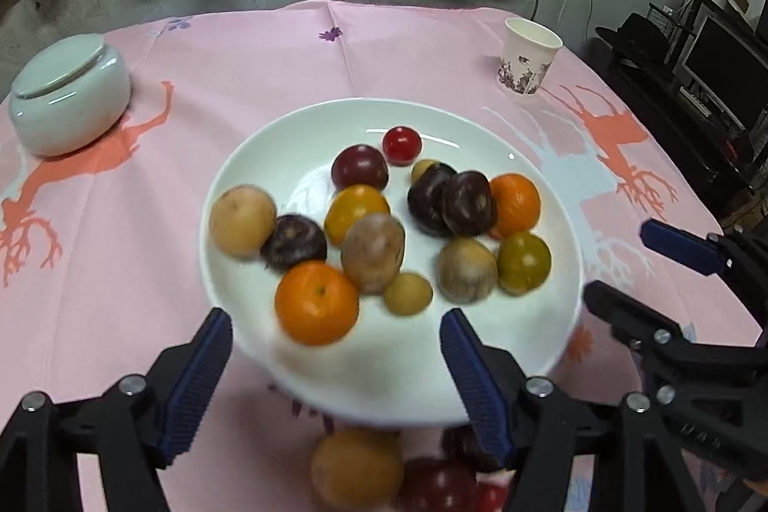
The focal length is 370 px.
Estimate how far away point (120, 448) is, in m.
0.052
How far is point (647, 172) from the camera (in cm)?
31.0
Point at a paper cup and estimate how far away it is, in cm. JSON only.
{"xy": [532, 45], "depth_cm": 32.5}
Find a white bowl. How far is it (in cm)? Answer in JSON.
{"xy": [70, 94], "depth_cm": 25.4}
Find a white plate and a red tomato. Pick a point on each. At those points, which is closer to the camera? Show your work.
White plate: pixel (386, 375), depth ≈ 18.9 cm
Red tomato: pixel (402, 143), depth ≈ 27.9 cm
Depths: 18.9 < 27.9
Closer: white plate
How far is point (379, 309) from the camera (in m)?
0.216
